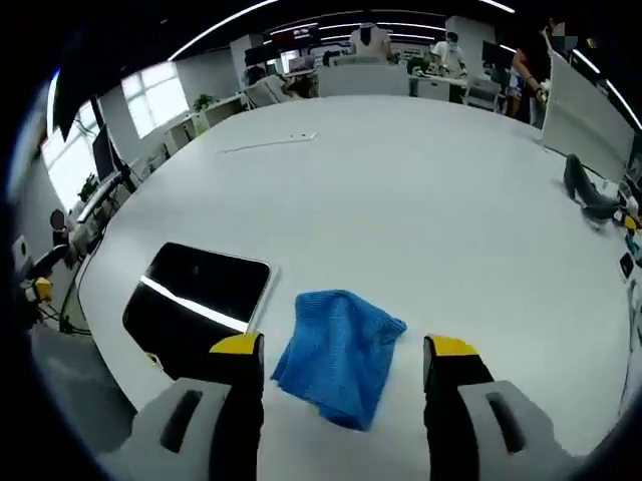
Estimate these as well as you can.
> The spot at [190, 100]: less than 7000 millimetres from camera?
yes
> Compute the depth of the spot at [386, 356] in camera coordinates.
139 millimetres
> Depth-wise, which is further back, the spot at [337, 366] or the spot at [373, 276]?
the spot at [373, 276]
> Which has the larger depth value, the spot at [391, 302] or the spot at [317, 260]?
the spot at [317, 260]
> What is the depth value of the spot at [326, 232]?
238 millimetres
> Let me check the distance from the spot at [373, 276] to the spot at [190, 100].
5244 millimetres
